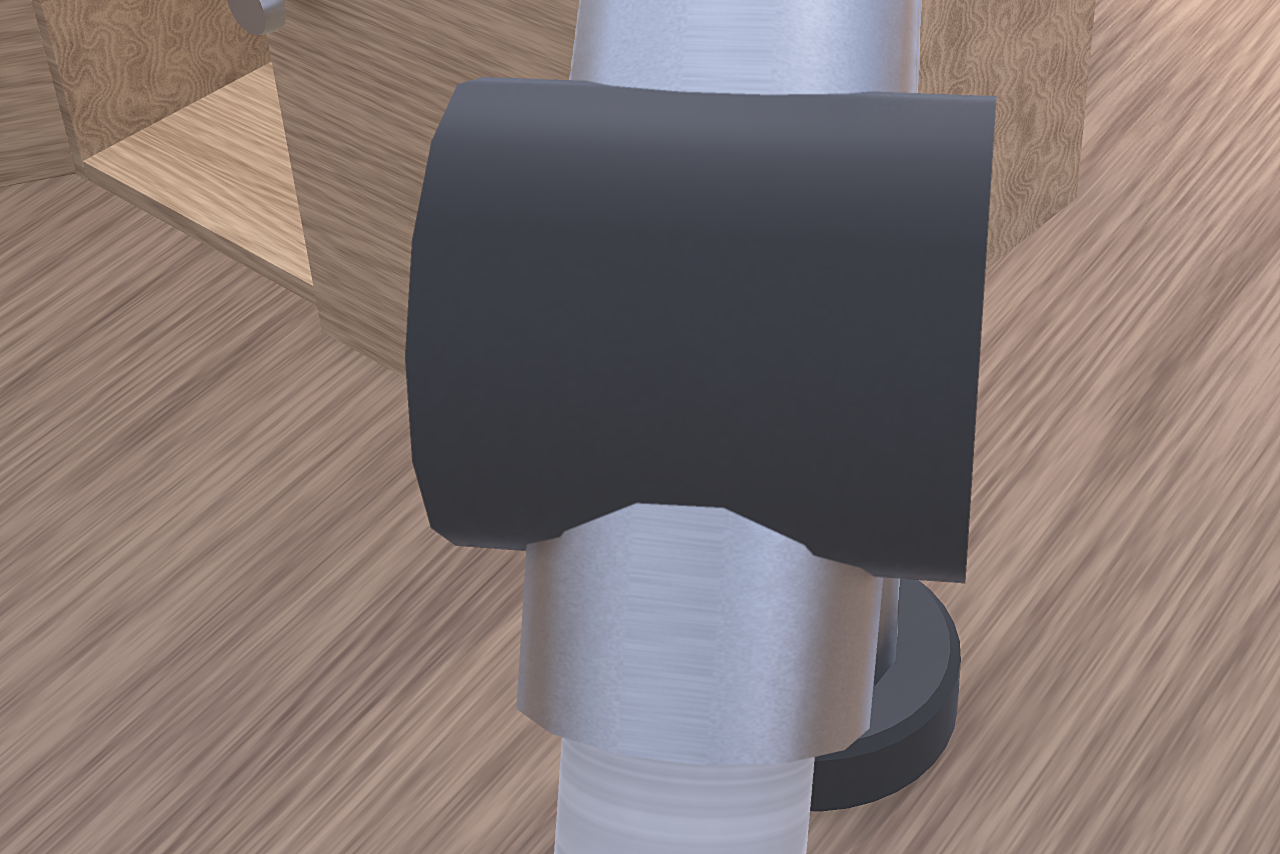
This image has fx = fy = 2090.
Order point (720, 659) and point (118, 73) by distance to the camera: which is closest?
point (720, 659)
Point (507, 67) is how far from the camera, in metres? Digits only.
0.786
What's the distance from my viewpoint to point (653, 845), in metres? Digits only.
0.361
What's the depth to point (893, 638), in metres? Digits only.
0.751
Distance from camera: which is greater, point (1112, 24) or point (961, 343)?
point (1112, 24)
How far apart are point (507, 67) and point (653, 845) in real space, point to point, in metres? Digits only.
0.476
